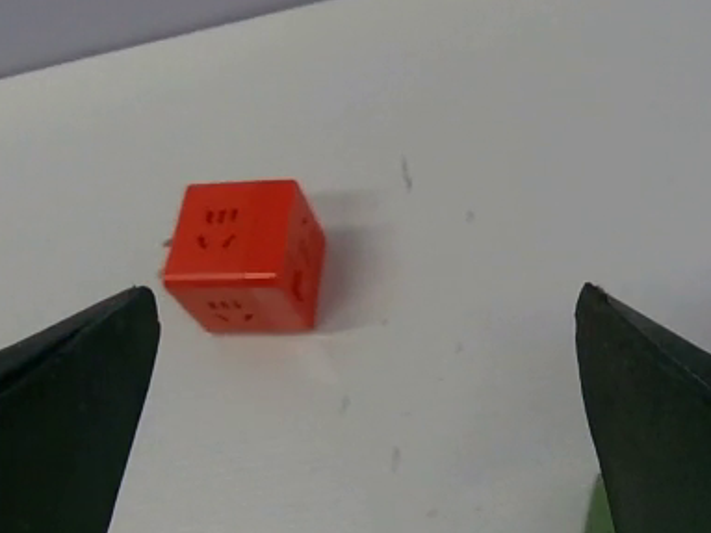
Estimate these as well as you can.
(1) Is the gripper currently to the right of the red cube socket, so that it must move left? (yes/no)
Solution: Yes
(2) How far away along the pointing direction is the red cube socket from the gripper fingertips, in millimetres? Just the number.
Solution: 113
